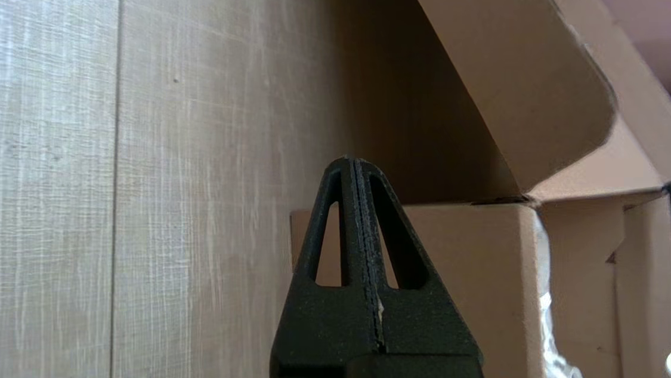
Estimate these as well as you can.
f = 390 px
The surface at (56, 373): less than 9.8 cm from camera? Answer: No.
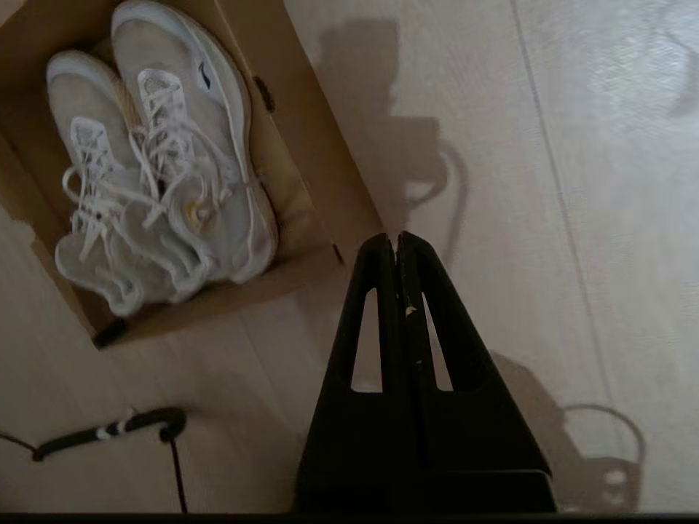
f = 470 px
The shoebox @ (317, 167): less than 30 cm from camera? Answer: No.
